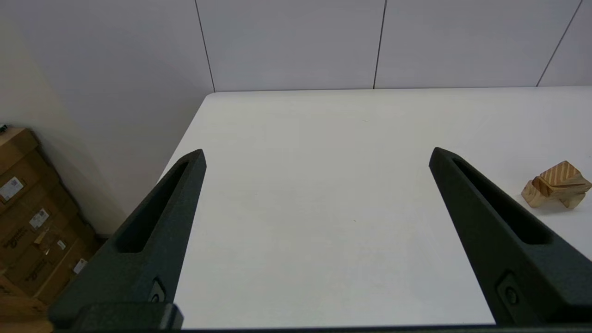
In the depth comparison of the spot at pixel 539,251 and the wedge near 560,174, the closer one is the spot at pixel 539,251.
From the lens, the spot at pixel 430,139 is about 0.563 m away.
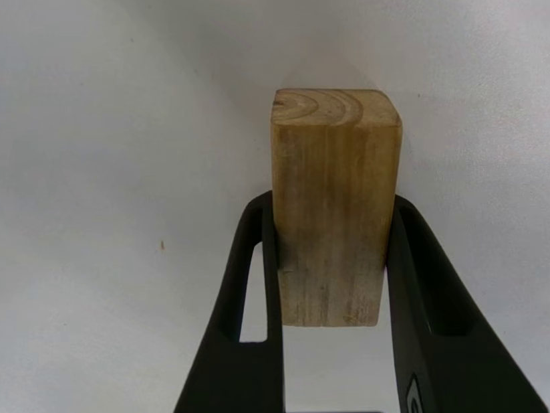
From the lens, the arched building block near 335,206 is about 0.101 m away.
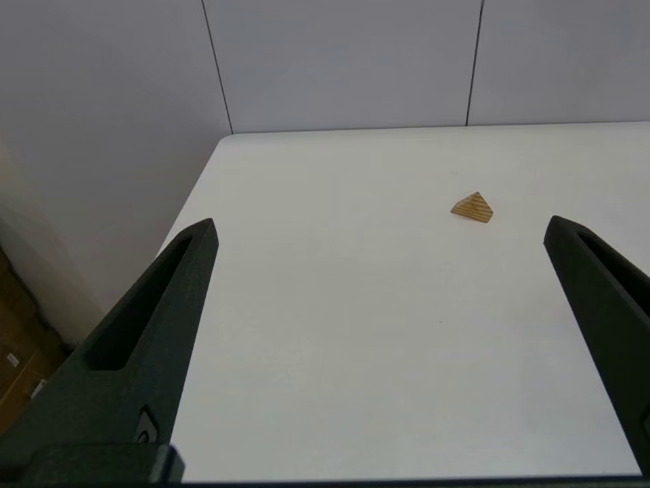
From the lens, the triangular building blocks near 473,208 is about 0.535 m away.
